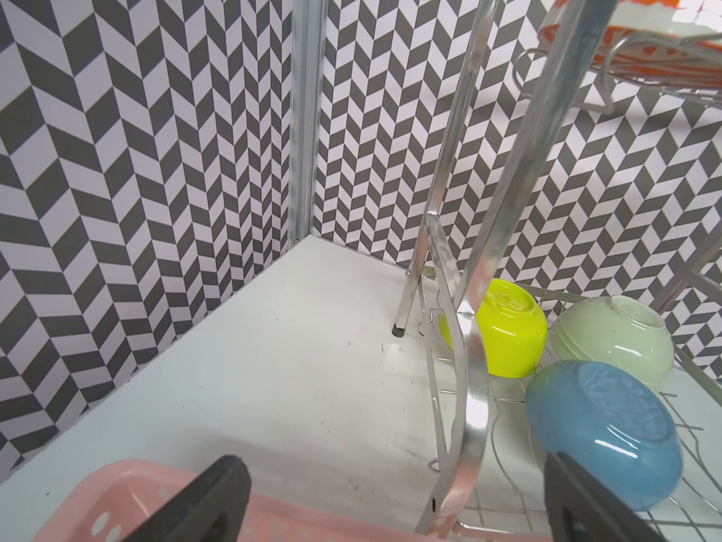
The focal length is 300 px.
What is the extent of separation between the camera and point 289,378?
306 millimetres

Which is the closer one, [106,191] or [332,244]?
[106,191]

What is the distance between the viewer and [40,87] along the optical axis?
0.196m

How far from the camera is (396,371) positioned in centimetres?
34.1

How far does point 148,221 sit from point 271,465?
0.242 meters

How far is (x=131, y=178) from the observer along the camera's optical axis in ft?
0.881

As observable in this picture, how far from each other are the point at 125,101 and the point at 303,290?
0.260 meters

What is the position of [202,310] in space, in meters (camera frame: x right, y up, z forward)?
(-0.213, -0.051, 0.403)

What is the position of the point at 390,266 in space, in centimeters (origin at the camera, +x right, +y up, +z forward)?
(5.0, 0.6, 51.9)

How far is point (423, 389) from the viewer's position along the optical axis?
0.328m

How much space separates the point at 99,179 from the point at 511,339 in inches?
14.74

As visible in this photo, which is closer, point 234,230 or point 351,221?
point 234,230

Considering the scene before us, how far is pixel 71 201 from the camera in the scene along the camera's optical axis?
231 mm

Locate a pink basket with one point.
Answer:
(112, 492)

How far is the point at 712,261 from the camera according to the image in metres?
0.387

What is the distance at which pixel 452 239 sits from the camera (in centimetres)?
47.7

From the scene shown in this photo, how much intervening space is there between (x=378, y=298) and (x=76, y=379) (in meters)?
0.339

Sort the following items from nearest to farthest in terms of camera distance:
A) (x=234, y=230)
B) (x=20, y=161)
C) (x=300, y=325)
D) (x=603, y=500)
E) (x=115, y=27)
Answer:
(x=603, y=500)
(x=20, y=161)
(x=115, y=27)
(x=300, y=325)
(x=234, y=230)
